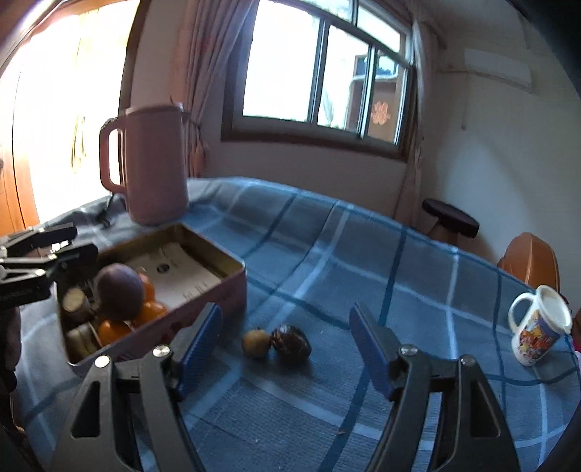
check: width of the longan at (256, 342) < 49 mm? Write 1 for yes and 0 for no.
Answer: 1
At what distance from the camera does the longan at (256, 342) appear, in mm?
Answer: 176
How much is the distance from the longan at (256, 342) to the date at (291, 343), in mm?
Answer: 30
